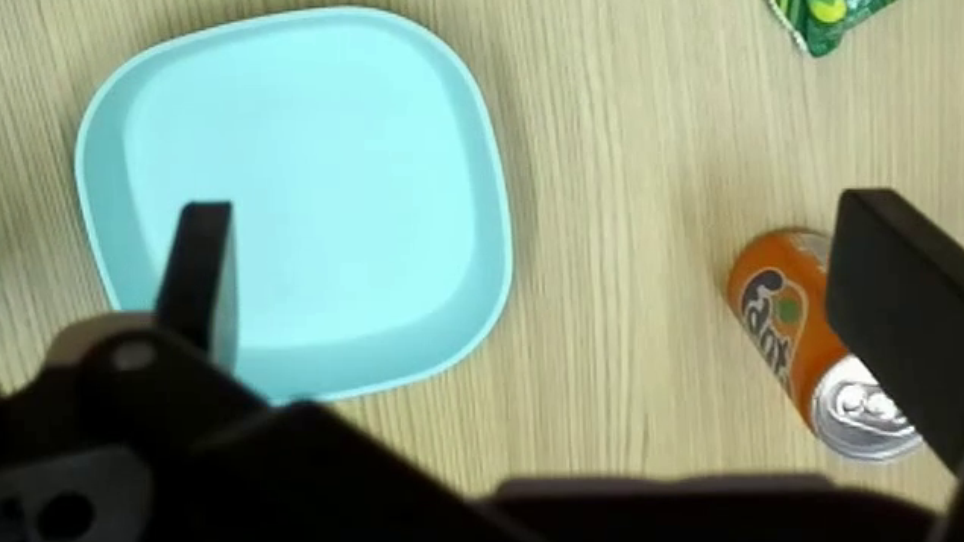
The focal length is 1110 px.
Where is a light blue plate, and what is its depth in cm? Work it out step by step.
Position in the image: (305, 117)
Edges: (93, 248), (499, 167)
Size in the image = √((499 - 93)² + (248 - 167)²) = 414 px
True size ≈ 18.9 cm
Distance from the camera = focal length · true size / size in the image = 1110 · 18.9 / 414 = 50.7 cm
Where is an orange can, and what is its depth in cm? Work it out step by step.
Position in the image: (778, 281)
Edges: (761, 235), (866, 461)
Size in the image = √((866 - 761)² + (461 - 235)²) = 249 px
True size ≈ 11.0 cm
Distance from the camera = focal length · true size / size in the image = 1110 · 11.0 / 249 = 49.0 cm
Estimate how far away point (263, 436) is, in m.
0.096
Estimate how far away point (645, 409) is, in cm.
55.6
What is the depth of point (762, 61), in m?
0.495
